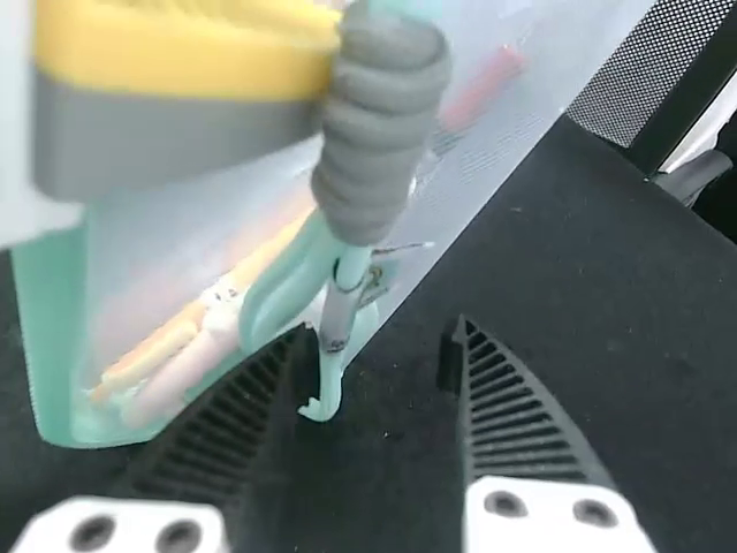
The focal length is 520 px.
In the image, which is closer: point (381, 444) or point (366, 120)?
point (366, 120)

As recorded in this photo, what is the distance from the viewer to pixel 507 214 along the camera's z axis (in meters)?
0.35

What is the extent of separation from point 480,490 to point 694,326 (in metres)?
0.30

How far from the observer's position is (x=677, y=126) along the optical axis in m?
0.53

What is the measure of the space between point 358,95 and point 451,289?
22.7 cm

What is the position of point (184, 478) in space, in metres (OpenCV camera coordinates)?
(-0.028, 0.033, 0.083)

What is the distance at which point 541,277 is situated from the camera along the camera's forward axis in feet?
1.05

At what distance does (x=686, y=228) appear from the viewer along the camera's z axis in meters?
0.39

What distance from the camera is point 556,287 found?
12.46 inches

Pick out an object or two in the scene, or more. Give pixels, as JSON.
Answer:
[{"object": "pouch wall", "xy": [484, 137]}]

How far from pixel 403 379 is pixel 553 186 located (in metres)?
0.21

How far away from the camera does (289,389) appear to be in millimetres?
111

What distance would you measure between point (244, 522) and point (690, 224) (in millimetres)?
411

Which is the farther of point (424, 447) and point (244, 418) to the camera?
point (424, 447)

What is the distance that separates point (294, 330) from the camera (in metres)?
0.13

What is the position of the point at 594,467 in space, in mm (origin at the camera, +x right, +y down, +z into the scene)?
(38, 33, 87)

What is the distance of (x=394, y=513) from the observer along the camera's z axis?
21.7 centimetres

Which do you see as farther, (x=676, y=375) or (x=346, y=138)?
(x=676, y=375)
